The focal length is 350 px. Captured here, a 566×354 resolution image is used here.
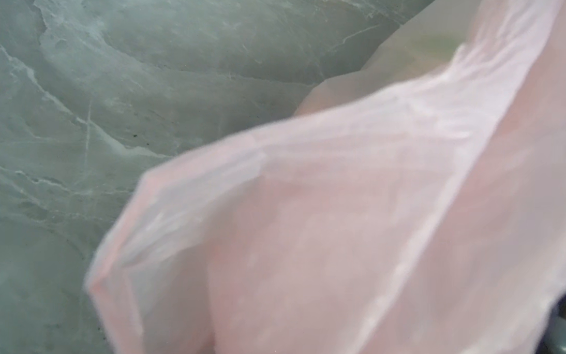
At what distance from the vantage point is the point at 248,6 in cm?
24.3

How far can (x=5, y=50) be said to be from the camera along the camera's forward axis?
0.627 feet

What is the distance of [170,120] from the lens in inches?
7.81

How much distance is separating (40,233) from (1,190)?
1.10 inches

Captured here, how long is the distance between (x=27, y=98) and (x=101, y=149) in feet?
0.155

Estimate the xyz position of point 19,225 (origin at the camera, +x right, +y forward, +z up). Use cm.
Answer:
(-12.2, 16.1, -2.1)

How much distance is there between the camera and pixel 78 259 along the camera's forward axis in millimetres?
162

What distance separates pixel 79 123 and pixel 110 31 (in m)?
0.061

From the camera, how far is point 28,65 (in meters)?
0.191

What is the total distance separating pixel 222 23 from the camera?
0.762 feet

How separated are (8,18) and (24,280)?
0.141 meters

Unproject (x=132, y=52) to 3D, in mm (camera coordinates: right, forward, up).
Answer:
(-90, 209, 70)

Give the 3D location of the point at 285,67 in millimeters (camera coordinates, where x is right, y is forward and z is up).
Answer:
(2, 232, 68)

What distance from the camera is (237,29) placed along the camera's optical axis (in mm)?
233

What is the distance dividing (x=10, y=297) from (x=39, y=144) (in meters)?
0.069

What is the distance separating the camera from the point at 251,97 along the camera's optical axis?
0.216 meters

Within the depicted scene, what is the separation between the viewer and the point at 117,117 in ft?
0.629
